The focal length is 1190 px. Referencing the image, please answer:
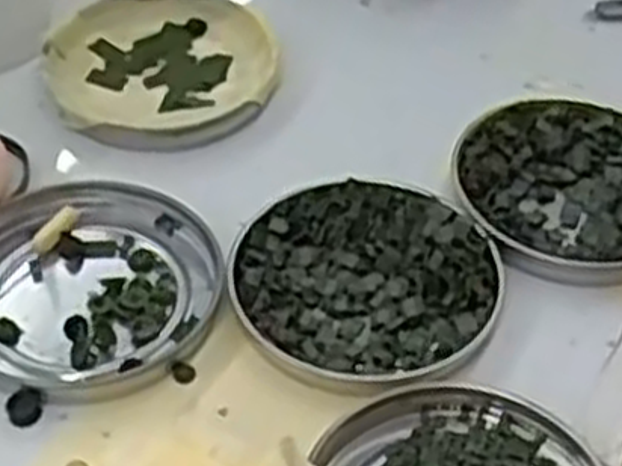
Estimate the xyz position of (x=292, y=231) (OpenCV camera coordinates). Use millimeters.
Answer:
(-6, 0, 364)

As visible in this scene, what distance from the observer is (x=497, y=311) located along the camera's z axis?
13.45 inches

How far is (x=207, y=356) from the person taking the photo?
338mm

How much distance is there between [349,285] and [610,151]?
0.107m

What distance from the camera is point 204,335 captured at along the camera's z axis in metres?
0.343

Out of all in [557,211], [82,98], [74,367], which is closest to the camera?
[74,367]

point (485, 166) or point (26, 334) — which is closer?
point (26, 334)

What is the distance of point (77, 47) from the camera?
0.433 m

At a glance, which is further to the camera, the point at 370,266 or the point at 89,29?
the point at 89,29

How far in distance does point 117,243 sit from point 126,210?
0.014 meters

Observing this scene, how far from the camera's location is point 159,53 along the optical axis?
436 millimetres

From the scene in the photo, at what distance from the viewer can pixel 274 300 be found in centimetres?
34.6

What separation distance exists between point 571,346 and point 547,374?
14 millimetres

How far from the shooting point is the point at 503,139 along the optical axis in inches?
15.51

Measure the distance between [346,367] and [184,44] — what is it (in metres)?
0.162

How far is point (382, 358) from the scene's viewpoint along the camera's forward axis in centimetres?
33.4

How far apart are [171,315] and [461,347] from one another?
0.085 m

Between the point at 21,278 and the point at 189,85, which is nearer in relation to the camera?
the point at 21,278

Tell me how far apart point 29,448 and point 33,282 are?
2.36 inches

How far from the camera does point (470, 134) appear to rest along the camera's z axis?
1.291 ft

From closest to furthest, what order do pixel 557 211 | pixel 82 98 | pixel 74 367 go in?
pixel 74 367, pixel 557 211, pixel 82 98

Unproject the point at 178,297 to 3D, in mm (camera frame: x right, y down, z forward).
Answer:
(-39, 19, 353)

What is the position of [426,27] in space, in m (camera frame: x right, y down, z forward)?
(0.044, -0.078, 0.453)
